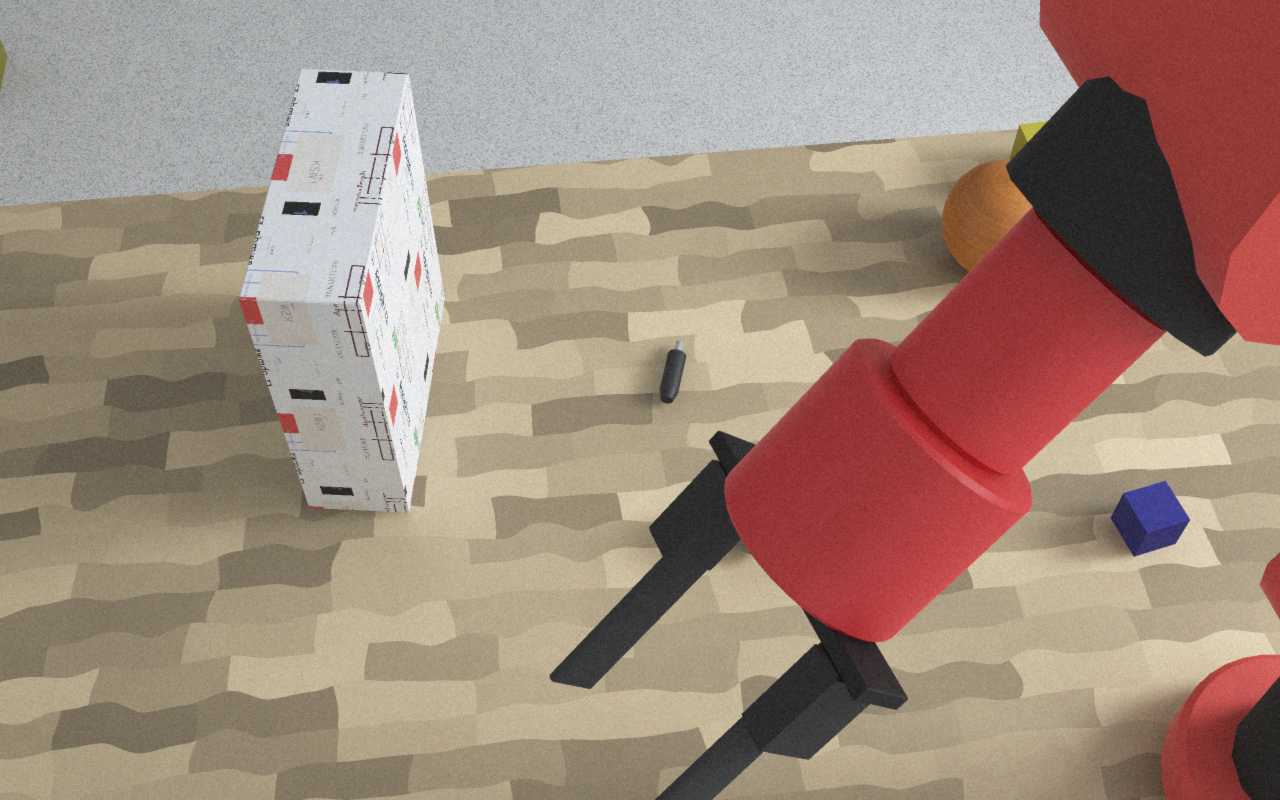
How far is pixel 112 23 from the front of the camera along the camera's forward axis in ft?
6.922

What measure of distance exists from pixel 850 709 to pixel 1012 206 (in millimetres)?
575

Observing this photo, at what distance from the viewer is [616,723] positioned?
0.815 meters

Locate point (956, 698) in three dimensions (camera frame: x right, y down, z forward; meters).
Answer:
(0.177, 0.167, 0.825)

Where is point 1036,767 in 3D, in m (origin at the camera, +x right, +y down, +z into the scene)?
(0.216, 0.200, 0.802)

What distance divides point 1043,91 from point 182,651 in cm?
156.3

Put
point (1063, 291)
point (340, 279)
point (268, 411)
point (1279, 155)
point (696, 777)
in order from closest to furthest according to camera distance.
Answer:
point (1279, 155), point (1063, 291), point (696, 777), point (340, 279), point (268, 411)

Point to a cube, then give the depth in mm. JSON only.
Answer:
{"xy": [1150, 518], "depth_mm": 860}

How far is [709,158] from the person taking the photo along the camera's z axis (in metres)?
1.066

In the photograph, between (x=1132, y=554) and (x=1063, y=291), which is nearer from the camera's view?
(x=1063, y=291)

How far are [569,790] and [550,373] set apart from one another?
279 mm

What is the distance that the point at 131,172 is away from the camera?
1.941 m

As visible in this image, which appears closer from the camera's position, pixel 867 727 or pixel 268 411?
pixel 867 727

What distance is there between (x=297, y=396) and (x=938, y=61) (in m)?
1.492

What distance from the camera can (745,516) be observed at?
436mm

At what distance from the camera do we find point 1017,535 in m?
0.886

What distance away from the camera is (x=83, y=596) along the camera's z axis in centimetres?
85.8

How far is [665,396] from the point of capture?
932 millimetres
